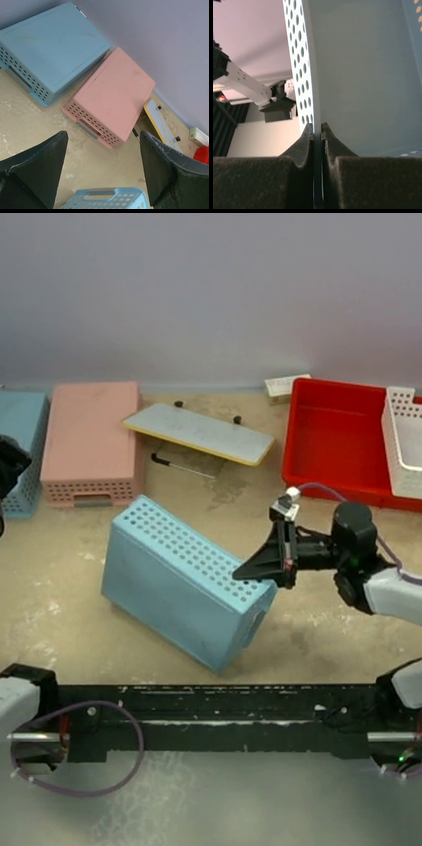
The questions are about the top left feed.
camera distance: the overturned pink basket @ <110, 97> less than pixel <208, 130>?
Yep.
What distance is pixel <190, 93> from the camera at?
About 66.3 cm.
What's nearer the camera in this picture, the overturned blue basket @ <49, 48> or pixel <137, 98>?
The overturned blue basket @ <49, 48>.
